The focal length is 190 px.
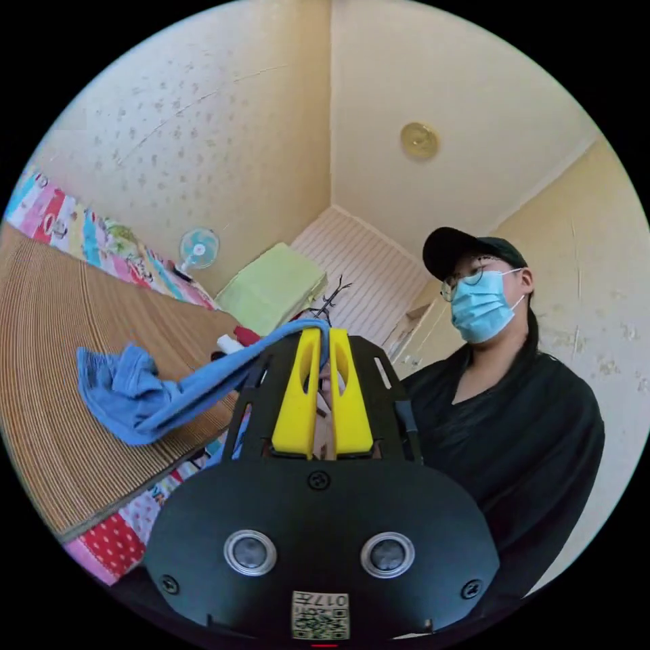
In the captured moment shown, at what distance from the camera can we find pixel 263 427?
2.57 inches

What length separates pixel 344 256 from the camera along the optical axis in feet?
9.956

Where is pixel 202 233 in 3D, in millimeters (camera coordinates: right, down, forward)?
(-1031, -815, 1256)

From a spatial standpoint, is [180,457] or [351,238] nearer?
[180,457]

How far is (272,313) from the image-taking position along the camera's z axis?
232.7 centimetres

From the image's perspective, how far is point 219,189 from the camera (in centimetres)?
127.5

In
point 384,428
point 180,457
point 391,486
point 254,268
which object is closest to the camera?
point 391,486

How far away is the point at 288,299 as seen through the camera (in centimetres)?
239.1

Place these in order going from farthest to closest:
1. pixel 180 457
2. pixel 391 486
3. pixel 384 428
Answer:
pixel 180 457 > pixel 384 428 > pixel 391 486

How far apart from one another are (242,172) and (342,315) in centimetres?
223.0

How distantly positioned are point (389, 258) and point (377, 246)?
11.93 inches

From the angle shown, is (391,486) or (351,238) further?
(351,238)

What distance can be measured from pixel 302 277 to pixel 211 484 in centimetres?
260.3

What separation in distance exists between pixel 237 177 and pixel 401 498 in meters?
2.163

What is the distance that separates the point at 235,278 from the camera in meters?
2.396

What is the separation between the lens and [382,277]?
117.55 inches

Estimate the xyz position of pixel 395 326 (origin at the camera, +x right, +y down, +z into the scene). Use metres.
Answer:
(1.042, -0.090, 2.829)

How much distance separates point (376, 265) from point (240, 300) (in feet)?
7.129

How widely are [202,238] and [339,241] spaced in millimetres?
2320

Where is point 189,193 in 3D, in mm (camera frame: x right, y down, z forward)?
(-1121, -1133, 1067)

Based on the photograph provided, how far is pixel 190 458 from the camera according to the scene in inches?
11.93

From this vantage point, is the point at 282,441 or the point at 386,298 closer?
the point at 282,441

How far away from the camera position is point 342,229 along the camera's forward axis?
122.55 inches
